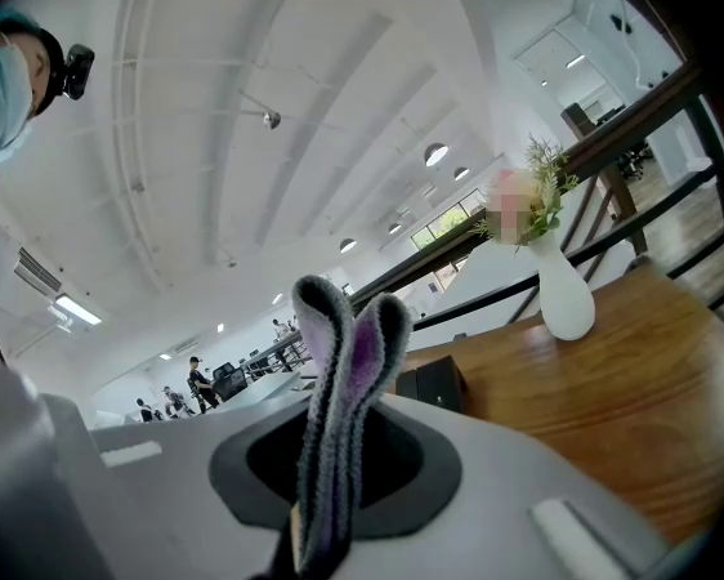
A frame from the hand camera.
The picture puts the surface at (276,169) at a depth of 3.61 meters.
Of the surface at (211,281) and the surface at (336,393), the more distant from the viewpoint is the surface at (211,281).
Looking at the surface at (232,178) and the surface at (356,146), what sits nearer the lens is the surface at (232,178).
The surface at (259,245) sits 5.67 meters from the camera.
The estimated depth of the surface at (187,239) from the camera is 3.49 meters.
